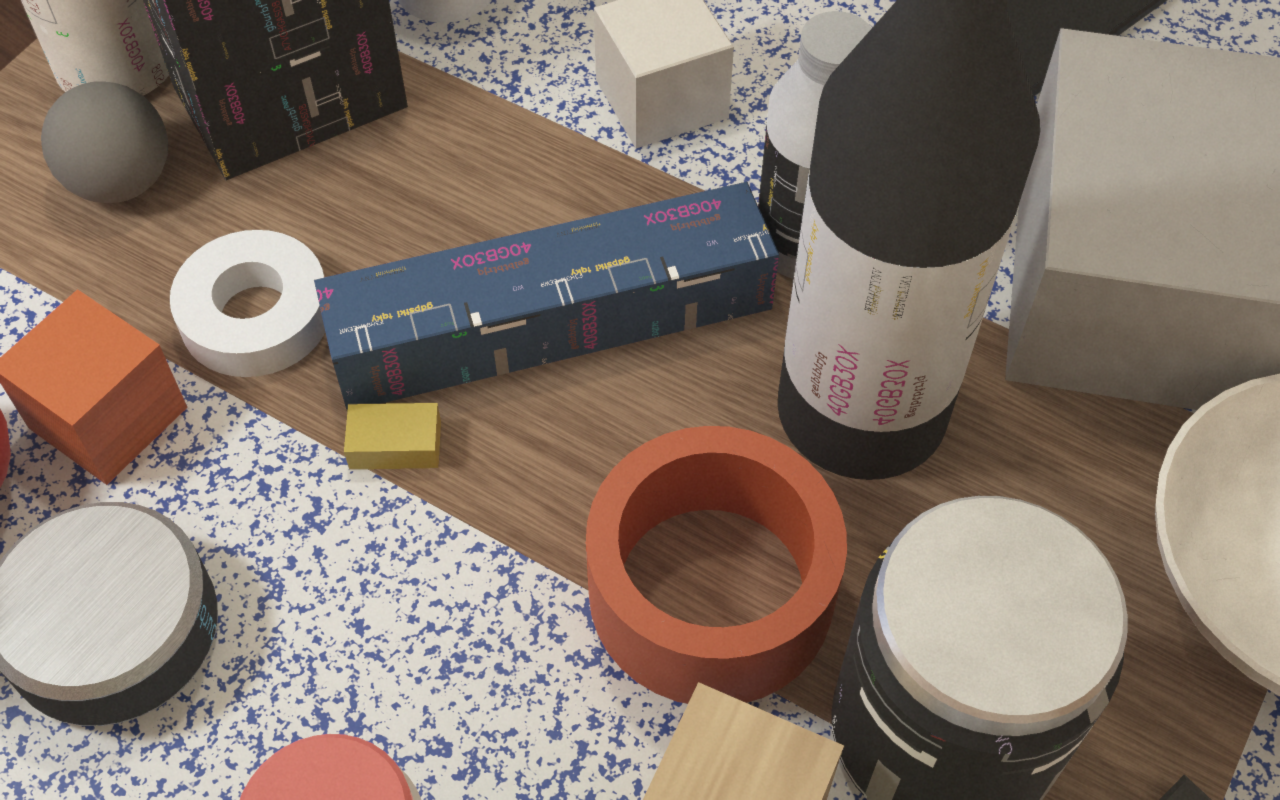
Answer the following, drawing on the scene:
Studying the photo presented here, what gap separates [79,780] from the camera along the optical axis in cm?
60.3

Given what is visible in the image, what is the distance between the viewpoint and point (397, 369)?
26.64 inches

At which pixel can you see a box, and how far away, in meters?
(547,294), 0.675 meters

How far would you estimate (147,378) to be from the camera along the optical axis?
65.8cm

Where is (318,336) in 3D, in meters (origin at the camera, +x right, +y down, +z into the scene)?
(-0.146, -0.029, 0.711)

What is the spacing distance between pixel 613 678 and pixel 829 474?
0.132 meters

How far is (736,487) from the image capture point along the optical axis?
64.8cm

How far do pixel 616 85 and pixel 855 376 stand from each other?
234 millimetres

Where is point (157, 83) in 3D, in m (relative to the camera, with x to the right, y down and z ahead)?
(-0.243, -0.159, 0.789)

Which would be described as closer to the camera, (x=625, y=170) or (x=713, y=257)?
(x=713, y=257)

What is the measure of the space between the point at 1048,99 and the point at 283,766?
44.3 cm

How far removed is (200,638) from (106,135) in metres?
0.246

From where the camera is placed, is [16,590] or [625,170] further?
[625,170]

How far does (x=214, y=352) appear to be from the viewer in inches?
27.14

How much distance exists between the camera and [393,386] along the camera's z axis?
686 millimetres

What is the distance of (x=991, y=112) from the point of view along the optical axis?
1.654 ft

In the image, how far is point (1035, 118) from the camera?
52.9 cm

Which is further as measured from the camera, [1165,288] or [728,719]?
[1165,288]
